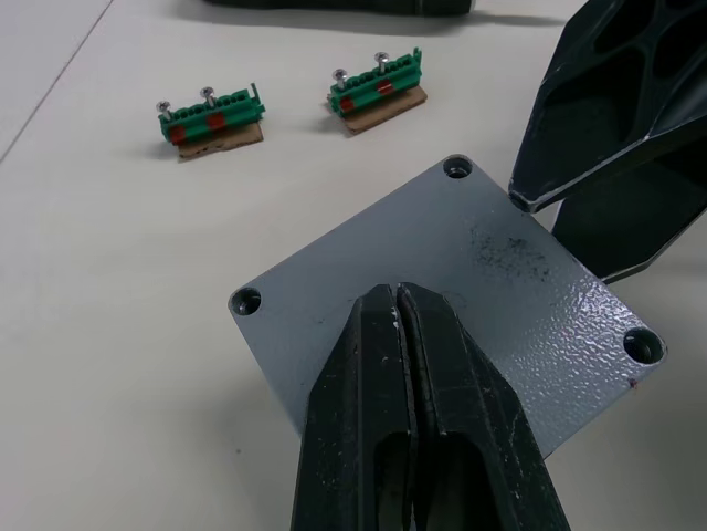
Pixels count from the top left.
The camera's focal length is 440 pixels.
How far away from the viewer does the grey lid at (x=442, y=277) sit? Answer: ~10.6 centimeters
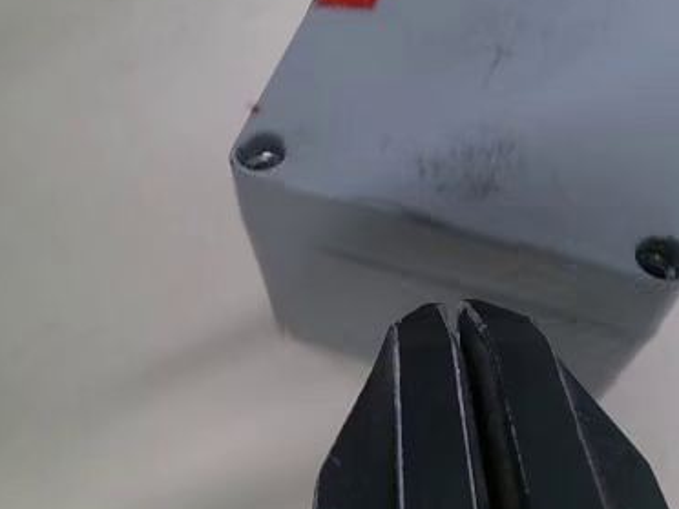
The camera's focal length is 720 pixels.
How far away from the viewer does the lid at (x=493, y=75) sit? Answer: ~11.8 centimeters
